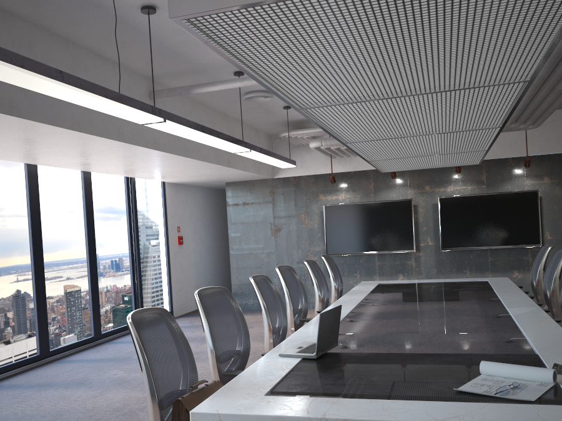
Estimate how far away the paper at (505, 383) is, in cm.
261.8
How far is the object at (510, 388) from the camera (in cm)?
253.0
